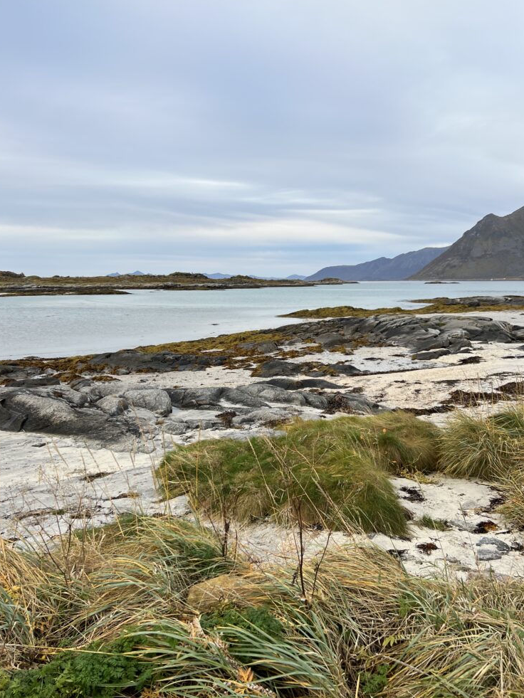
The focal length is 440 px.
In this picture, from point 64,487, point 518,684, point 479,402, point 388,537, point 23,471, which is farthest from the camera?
point 479,402

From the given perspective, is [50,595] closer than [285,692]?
No

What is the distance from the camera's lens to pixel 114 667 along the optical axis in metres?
2.35

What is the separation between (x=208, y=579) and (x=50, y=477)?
534 centimetres

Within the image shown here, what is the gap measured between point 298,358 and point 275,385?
249 inches

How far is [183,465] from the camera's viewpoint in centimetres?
667

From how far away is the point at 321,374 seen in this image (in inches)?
679

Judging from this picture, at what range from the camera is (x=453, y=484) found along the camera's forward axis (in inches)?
236

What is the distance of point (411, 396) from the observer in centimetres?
1252

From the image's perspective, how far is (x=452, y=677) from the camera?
230cm

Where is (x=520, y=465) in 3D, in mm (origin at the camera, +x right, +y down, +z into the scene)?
(3386, 1535, 5788)

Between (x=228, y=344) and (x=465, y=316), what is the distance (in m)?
16.5

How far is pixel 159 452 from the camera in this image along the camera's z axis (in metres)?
8.74

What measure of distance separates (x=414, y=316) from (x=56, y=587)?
92.8ft

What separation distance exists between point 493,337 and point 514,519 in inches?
796

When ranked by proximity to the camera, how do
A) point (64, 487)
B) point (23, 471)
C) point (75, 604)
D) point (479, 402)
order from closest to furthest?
point (75, 604) → point (64, 487) → point (23, 471) → point (479, 402)

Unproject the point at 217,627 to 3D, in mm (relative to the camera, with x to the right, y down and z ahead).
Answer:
(-249, 1564, 2480)

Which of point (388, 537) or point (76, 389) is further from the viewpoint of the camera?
point (76, 389)

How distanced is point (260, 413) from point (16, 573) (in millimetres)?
8026

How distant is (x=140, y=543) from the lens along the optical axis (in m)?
3.74

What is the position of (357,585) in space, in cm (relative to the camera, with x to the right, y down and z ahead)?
(66, 162, 303)

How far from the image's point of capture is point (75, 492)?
22.2 feet
